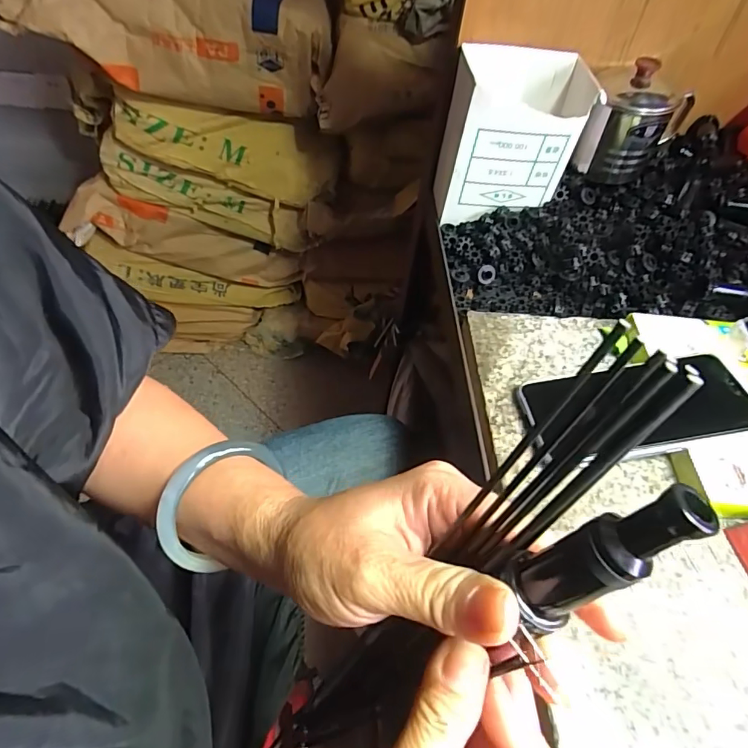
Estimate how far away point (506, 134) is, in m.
0.44
